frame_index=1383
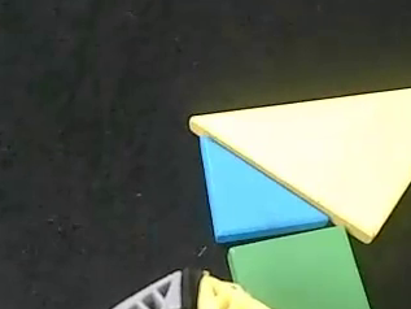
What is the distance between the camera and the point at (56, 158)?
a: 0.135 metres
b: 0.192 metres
b

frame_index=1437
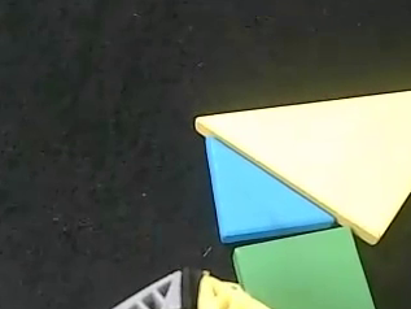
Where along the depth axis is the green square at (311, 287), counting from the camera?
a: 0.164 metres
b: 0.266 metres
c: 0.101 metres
a

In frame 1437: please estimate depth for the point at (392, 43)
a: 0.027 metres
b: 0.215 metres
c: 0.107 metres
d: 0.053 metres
b

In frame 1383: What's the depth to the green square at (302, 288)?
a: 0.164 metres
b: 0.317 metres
a

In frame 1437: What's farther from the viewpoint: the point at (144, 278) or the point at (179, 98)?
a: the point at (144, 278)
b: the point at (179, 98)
b

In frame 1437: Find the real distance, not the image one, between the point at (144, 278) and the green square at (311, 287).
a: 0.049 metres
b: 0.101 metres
a

